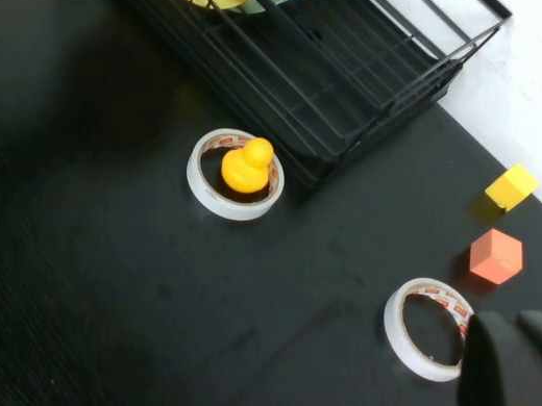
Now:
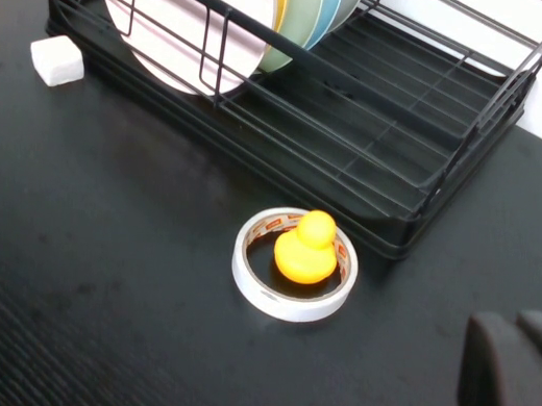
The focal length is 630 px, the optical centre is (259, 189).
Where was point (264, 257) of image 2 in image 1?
[213, 164]
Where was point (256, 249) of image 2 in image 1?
[209, 157]
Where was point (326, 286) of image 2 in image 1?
[256, 197]
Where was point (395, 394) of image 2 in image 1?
[288, 283]
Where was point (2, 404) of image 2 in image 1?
out of view
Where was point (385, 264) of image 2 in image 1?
[305, 191]
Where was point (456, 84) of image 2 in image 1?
[398, 58]
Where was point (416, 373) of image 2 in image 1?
[307, 272]
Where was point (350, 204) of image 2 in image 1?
[289, 138]
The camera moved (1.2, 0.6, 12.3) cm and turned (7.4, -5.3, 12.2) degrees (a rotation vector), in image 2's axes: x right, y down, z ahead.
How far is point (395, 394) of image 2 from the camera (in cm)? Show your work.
Same point in image 1: (288, 283)
Lens distortion: small
Without the rotation = (288, 283) rotated by (-7.4, 5.3, -12.2) degrees = (377, 354)
Disparity in y = 354 - 394 = -40 px
Pixels from centre = 354 - 189 = 165 px
Depth = (focal length * move down - pixels from centre * move ahead) / disparity = (630 * 0.6 - 165 * 12.3) / (-40) = (378 - 2029.5) / (-40) = -1651.5 / (-40) = 41.3 cm
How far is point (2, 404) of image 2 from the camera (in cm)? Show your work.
Same point in image 1: out of view, so can't triangulate
Depth by eye ≈ 36.9 cm
